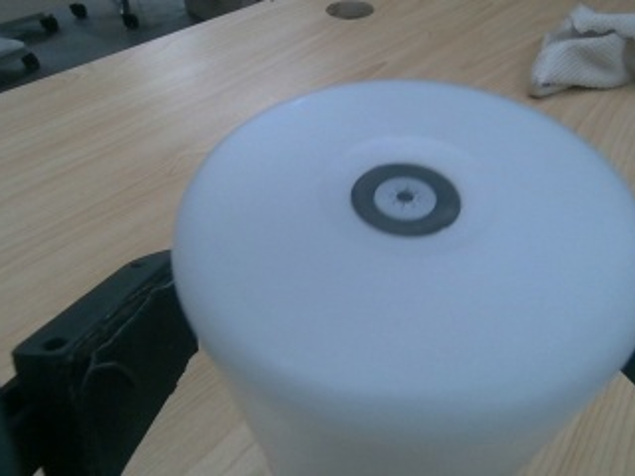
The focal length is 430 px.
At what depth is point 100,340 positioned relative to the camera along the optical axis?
6.6cm

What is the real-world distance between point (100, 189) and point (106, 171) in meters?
0.017

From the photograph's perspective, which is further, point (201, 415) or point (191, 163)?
point (191, 163)

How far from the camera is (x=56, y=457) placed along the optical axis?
65 millimetres

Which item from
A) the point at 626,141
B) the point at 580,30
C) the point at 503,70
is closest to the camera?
the point at 626,141

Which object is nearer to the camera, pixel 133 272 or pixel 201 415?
pixel 133 272

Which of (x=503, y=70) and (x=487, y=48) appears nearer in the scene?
(x=503, y=70)

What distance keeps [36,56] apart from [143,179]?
1.826m

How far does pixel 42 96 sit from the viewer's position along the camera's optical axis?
1.141 feet

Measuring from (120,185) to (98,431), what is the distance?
0.230 m

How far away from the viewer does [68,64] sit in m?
1.666

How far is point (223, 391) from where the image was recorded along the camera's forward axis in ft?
0.588

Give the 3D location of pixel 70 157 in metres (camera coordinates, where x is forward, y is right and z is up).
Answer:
(0.292, -0.160, 0.052)

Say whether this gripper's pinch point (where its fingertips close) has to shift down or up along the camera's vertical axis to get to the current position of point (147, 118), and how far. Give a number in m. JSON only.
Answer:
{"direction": "up", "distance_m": 0.094}

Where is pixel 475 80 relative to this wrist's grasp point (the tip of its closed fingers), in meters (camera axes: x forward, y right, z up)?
(0.220, 0.107, 0.133)

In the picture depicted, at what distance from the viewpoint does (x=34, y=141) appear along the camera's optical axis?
1.005 feet

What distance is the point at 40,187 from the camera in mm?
274

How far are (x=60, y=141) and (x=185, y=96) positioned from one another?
91 mm

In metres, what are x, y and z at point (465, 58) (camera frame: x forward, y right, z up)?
(0.356, 0.126, 0.153)

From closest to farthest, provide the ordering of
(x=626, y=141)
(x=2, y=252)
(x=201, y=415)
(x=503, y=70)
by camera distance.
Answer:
1. (x=201, y=415)
2. (x=2, y=252)
3. (x=626, y=141)
4. (x=503, y=70)

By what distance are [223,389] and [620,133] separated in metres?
0.295

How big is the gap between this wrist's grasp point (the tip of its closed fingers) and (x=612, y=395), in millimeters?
126

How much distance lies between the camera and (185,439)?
168 mm

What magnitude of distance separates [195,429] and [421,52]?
336mm

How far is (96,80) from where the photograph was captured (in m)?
0.360

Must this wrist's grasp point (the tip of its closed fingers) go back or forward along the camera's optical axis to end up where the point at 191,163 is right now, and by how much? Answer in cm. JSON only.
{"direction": "forward", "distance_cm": 16.8}

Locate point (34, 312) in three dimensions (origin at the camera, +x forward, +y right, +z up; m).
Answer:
(0.212, -0.133, -0.035)
